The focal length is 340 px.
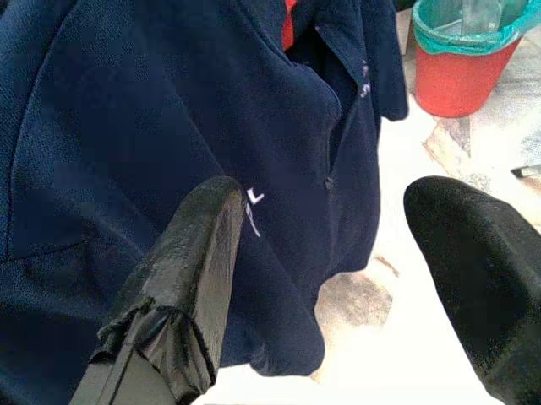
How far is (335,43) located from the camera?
23.4 cm

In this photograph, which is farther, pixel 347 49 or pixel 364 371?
pixel 364 371

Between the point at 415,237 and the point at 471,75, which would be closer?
the point at 415,237

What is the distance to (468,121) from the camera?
0.893 meters

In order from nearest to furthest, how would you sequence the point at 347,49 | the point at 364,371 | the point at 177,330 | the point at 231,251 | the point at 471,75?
the point at 177,330
the point at 231,251
the point at 347,49
the point at 364,371
the point at 471,75

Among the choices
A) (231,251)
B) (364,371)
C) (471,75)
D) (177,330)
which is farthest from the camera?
(471,75)

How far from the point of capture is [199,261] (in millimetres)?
62

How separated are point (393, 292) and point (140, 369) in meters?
0.724

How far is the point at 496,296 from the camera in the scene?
63 millimetres

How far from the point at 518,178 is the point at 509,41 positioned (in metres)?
0.299

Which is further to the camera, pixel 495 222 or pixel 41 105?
pixel 41 105

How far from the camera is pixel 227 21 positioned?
0.436 ft

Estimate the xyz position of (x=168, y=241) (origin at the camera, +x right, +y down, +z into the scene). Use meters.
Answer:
(-0.020, 0.009, 0.066)

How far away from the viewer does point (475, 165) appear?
819 mm

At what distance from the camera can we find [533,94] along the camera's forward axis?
0.897m

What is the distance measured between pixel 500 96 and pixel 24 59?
1101 mm

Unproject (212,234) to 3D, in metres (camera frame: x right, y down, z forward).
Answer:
(-0.012, 0.007, 0.068)

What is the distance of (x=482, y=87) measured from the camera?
2.733 feet

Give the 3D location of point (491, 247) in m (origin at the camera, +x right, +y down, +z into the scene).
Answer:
(0.042, 0.010, 0.065)

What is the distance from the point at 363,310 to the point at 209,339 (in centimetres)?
69.4

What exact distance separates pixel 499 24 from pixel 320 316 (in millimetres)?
747

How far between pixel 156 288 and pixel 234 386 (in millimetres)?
705

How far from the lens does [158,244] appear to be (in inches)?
2.64
